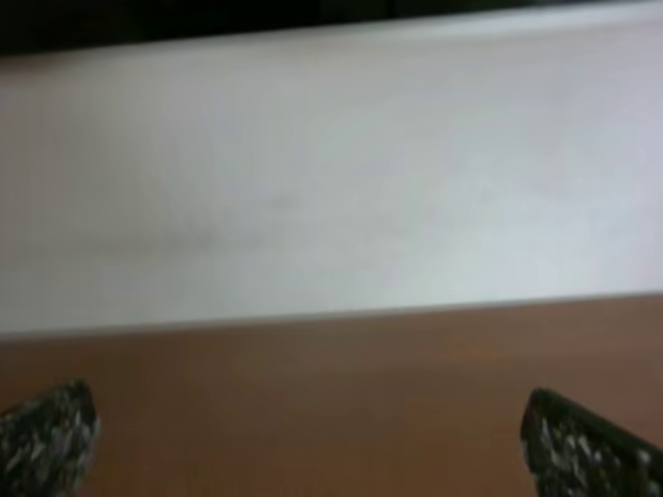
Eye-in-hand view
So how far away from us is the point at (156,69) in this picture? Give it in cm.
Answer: Roughly 56 centimetres.
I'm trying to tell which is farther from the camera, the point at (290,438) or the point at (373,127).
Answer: The point at (373,127).
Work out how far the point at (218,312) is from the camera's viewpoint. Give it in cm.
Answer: Roughly 66 centimetres.
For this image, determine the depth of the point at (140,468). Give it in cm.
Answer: Roughly 39 centimetres.
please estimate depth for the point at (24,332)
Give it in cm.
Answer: Roughly 66 centimetres.
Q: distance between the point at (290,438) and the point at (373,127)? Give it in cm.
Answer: Roughly 38 centimetres.
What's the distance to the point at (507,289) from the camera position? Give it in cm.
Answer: Roughly 65 centimetres.
